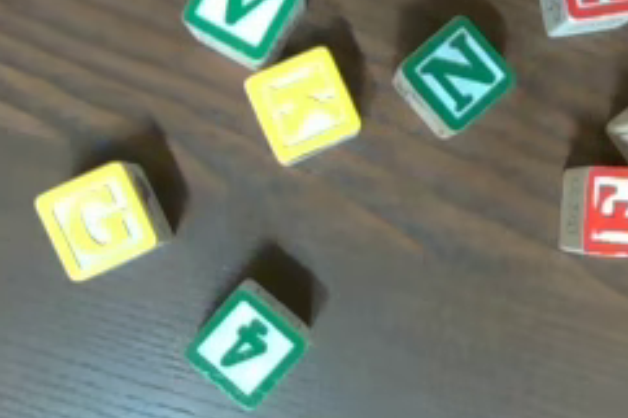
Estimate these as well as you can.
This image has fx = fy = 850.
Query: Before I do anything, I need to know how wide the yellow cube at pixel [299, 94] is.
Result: 2.9 cm.
